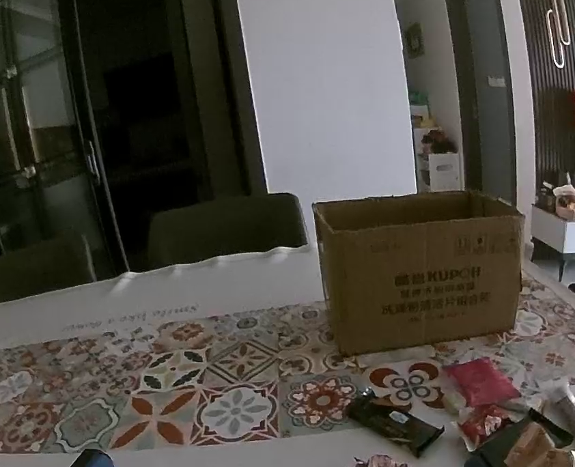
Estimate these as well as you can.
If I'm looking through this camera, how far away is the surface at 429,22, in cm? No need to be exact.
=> 362 cm, roughly.
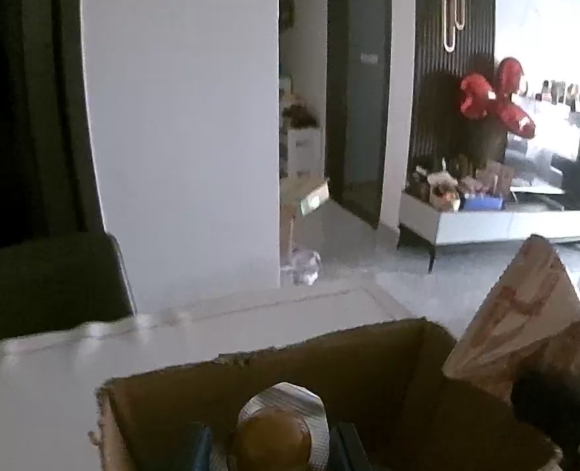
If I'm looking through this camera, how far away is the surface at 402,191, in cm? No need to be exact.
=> 246 cm, roughly.
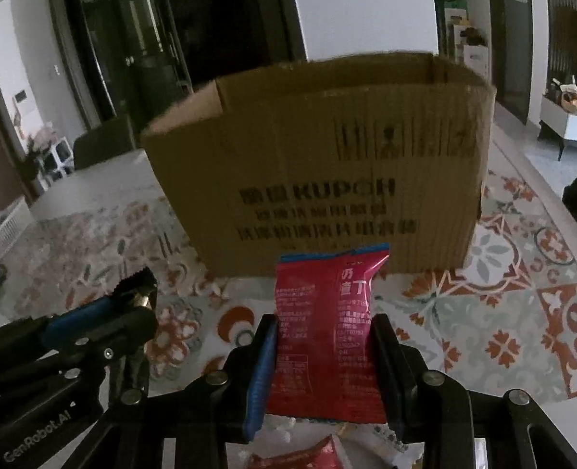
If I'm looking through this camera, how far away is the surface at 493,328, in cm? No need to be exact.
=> 17 cm, roughly.
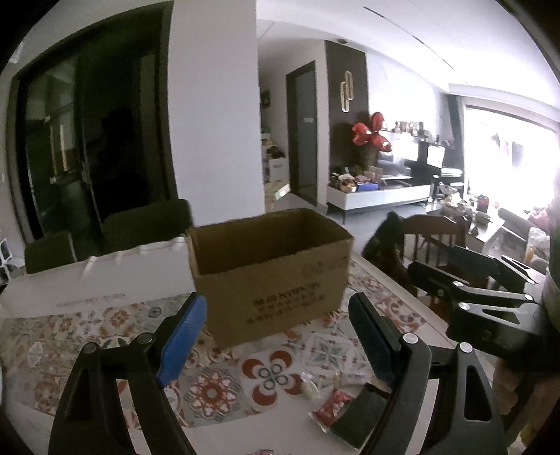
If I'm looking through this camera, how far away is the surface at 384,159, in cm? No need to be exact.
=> 266 cm, roughly.
